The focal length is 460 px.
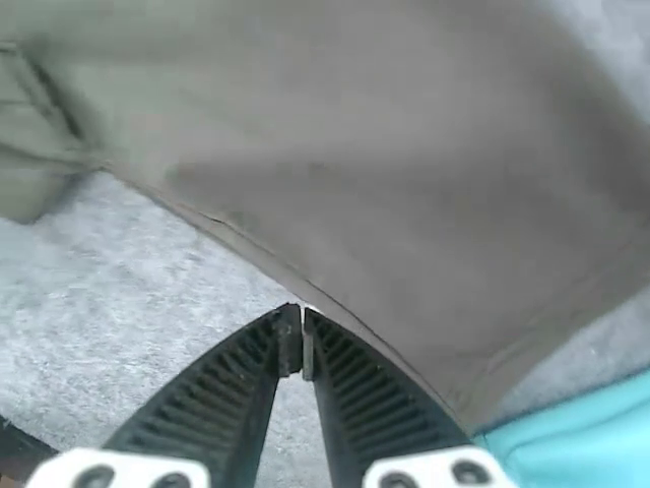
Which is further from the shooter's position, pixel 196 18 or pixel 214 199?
pixel 214 199

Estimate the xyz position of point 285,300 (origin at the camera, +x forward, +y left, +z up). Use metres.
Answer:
(0.219, 0.024, -0.027)

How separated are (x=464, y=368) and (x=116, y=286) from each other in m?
0.176

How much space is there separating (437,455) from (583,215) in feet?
0.518

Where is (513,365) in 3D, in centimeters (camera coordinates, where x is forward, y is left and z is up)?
(23.4, -9.1, -6.2)

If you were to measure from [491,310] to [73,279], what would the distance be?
0.648 feet

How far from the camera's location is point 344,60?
17.2cm

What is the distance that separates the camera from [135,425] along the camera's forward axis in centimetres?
8.3

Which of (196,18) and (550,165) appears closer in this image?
(196,18)

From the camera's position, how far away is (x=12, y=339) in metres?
0.231

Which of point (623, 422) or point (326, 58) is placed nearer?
point (326, 58)

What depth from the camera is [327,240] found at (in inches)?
8.06

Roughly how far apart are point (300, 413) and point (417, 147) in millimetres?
156

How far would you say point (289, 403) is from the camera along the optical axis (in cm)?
24.8

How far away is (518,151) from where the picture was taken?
0.610ft

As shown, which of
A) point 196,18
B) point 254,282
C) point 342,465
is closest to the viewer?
point 342,465

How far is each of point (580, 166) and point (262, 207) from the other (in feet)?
0.437

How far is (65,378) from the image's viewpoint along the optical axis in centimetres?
24.2

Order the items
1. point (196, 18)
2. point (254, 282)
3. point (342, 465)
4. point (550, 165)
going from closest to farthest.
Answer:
1. point (342, 465)
2. point (196, 18)
3. point (550, 165)
4. point (254, 282)

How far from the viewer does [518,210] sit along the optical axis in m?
0.197

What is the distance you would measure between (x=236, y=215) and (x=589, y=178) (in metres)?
0.150

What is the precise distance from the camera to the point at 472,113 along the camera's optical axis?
17.9cm

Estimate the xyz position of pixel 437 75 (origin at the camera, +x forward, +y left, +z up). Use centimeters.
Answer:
(17.4, -3.8, 6.4)
